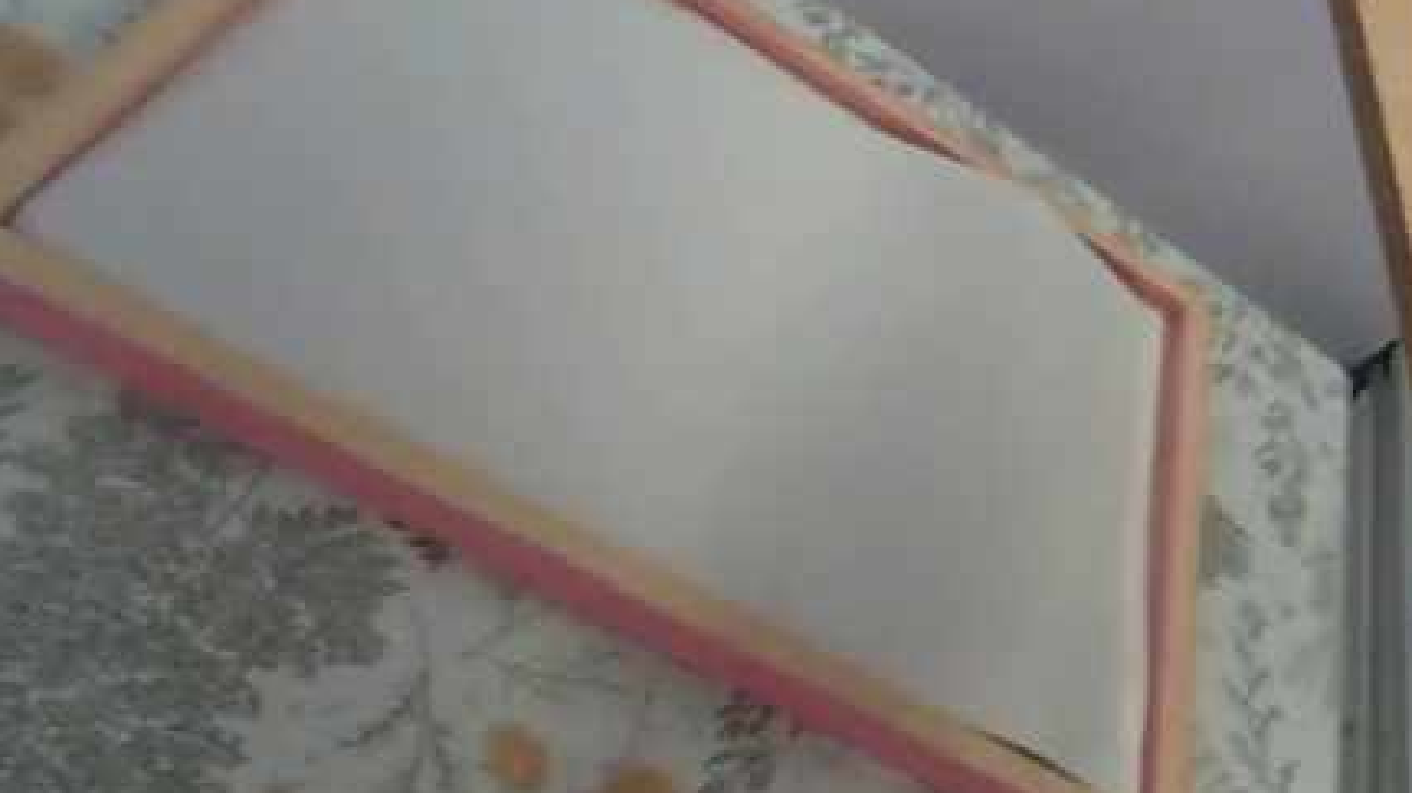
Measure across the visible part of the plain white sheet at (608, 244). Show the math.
Physical span ≈ 40.6 cm
Opposite edges: (227, 40), (1145, 533)
Apparent span = √((1145 - 227)² + (533 - 40)²) = 1042 px
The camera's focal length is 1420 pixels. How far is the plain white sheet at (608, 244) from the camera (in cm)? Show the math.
Distance from the camera = focal length · physical span / apparent span = 1420 · 40.6 / 1042 = 55.3 cm
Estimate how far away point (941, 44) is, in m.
0.77
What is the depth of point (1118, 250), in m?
0.72
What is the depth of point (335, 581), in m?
0.41
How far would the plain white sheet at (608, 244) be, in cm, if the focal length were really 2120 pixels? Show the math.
Distance from the camera = focal length · physical span / apparent span = 2120 · 40.6 / 1042 = 82.6 cm
